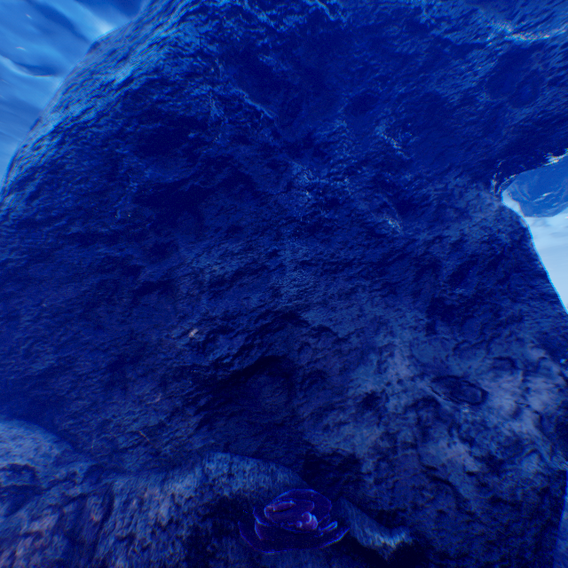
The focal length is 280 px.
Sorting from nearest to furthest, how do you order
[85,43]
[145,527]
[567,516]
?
1. [145,527]
2. [567,516]
3. [85,43]

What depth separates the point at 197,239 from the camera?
14.0 feet

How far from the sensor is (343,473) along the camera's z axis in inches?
131

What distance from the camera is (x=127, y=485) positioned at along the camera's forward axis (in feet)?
11.1

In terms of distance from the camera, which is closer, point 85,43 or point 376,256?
point 376,256

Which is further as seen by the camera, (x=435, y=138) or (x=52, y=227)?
(x=435, y=138)

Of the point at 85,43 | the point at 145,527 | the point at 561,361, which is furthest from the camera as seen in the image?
the point at 85,43

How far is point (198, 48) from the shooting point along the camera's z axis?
3.93 metres

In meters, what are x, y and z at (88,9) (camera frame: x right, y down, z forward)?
(-4.21, -5.91, 6.11)

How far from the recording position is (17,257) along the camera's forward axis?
152 inches

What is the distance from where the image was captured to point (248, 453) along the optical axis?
11.7 feet

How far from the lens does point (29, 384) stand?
401cm

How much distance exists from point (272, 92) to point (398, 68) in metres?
2.18

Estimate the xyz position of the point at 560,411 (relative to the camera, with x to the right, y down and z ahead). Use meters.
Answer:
(3.07, 1.42, 3.16)

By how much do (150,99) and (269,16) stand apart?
2186 millimetres

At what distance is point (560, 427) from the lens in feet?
10.1

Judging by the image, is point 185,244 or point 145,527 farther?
point 185,244

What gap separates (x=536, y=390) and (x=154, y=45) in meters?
6.58

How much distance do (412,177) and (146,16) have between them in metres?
4.88

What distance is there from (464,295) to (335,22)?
4.62 metres

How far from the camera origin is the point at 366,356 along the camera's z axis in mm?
3941

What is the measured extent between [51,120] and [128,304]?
291 cm

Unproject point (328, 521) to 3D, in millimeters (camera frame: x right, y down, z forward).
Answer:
(479, 2539, 3037)
